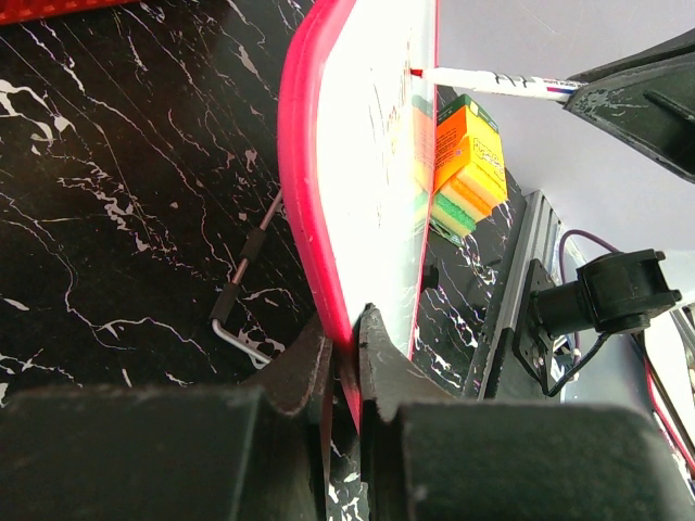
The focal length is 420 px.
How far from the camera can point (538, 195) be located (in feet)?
2.521

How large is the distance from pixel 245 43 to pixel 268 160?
11.9cm

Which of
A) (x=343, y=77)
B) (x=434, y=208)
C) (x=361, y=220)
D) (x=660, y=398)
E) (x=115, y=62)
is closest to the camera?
(x=343, y=77)

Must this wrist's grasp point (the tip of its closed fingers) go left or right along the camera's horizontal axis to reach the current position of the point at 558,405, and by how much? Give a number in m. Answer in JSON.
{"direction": "right", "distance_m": 0.019}

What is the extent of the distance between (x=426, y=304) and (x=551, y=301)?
0.717ft

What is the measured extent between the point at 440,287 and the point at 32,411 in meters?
0.427

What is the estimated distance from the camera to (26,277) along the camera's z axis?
0.659 ft

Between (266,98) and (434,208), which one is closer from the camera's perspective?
(266,98)

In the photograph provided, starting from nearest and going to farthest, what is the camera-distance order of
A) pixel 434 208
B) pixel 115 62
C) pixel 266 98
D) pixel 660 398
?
pixel 115 62, pixel 266 98, pixel 434 208, pixel 660 398

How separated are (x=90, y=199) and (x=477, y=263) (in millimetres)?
414

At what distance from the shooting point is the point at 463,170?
0.436 meters

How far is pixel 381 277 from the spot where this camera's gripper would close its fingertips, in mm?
33

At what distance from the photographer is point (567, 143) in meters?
0.716

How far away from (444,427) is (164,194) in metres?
0.268

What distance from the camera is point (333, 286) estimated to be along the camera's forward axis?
0.328ft

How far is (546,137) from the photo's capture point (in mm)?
721

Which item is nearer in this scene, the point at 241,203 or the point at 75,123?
the point at 75,123

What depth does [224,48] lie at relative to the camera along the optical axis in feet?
1.154

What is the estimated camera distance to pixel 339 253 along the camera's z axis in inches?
4.05

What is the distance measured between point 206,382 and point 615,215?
2.593ft

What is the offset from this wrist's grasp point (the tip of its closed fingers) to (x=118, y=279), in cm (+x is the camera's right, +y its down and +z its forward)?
(-12.4, -1.1, 8.0)

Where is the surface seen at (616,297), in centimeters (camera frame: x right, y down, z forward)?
(29.6, 3.7, 46.4)

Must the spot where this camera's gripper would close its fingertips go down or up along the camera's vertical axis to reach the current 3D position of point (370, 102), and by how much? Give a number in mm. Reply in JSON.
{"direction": "up", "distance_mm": 70}

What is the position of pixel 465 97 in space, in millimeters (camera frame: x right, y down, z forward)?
(142, -204, 514)

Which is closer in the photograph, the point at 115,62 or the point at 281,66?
the point at 115,62

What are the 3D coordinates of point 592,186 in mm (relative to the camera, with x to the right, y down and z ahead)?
(434, -140, 748)

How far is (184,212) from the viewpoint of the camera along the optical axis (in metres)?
0.271
